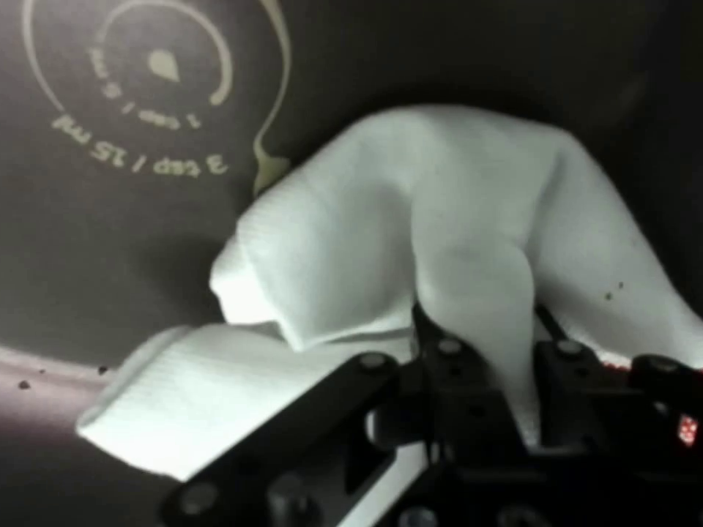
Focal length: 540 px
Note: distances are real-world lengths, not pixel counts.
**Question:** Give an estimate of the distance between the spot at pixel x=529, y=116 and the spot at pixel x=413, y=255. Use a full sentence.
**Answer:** The spot at pixel x=529, y=116 and the spot at pixel x=413, y=255 sit about 5.2 cm from each other.

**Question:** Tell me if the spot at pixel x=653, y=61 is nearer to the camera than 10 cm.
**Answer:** No

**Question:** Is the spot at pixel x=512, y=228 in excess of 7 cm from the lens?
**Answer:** Yes

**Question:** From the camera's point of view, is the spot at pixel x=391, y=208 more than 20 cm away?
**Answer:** No

